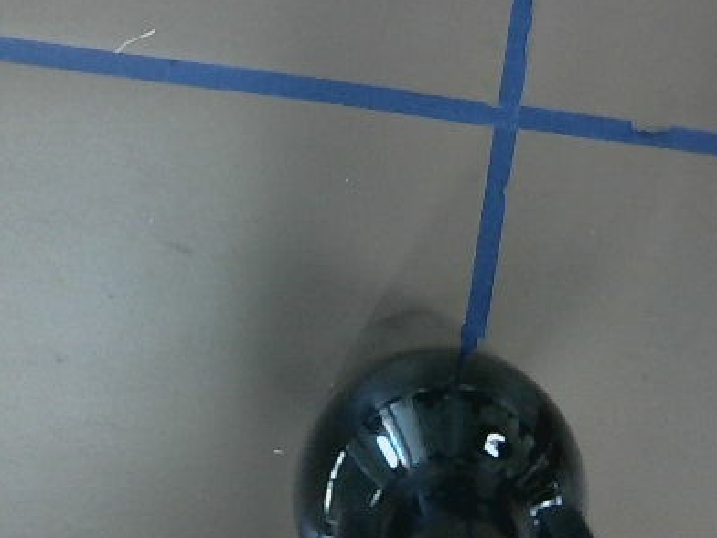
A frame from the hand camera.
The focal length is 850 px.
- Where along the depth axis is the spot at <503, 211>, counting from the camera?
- The spot at <503, 211> sits about 0.370 metres away.
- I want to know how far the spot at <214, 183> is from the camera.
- Around 0.365 metres.
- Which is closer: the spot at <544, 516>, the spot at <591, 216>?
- That's the spot at <544, 516>.
